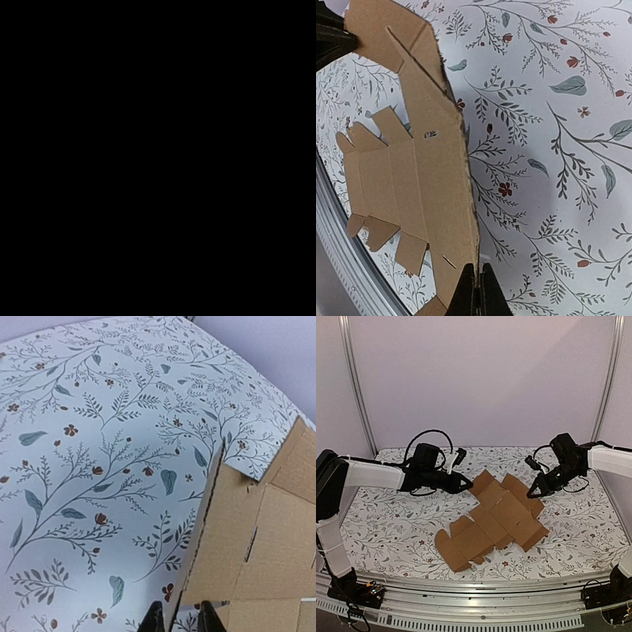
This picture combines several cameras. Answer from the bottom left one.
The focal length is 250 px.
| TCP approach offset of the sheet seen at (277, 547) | 0.094 metres |
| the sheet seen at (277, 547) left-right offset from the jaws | right by 0.082 metres |
